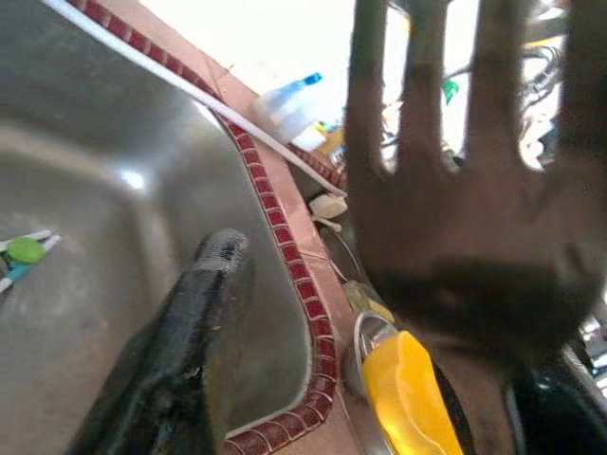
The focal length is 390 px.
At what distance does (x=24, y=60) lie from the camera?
0.966ft

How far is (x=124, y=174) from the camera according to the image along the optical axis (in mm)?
416

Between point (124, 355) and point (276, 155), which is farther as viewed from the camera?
point (276, 155)

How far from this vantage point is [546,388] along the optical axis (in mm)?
63

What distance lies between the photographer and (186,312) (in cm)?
6.6

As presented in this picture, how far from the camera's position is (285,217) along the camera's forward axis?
39.3 cm

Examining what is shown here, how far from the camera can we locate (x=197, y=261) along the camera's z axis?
0.082 meters

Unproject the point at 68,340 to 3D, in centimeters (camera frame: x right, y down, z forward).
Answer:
(-19.2, 9.1, 30.8)

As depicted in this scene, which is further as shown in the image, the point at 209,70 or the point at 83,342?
the point at 209,70

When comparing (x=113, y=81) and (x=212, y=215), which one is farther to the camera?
(x=212, y=215)

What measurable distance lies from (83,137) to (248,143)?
0.531 ft

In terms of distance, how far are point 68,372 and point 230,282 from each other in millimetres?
296

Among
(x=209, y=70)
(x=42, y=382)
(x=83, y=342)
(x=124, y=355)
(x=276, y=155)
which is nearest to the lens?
(x=124, y=355)

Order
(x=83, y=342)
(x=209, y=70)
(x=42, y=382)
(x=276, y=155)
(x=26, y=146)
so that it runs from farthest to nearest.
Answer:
(x=276, y=155) → (x=209, y=70) → (x=26, y=146) → (x=83, y=342) → (x=42, y=382)

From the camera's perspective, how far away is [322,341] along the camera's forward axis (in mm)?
326

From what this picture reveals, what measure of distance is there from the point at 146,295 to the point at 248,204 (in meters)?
0.139

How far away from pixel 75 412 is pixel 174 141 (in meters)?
0.261

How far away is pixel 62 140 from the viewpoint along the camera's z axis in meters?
0.367

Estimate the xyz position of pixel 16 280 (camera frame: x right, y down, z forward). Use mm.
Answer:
(-227, 40, 299)

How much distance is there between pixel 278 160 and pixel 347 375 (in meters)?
0.264

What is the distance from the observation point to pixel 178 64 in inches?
14.67

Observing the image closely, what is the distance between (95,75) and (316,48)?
0.286 meters

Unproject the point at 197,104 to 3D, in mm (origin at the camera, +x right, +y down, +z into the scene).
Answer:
(-108, -124, 381)
